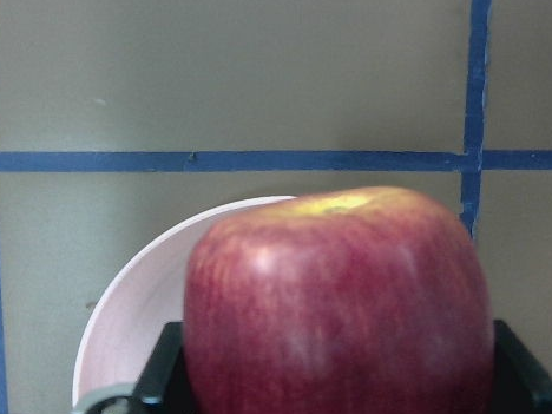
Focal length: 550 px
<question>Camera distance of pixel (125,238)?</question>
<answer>around 0.274 m</answer>
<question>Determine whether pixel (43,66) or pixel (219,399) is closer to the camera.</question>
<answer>pixel (219,399)</answer>
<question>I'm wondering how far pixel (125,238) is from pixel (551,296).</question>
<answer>around 0.218 m</answer>
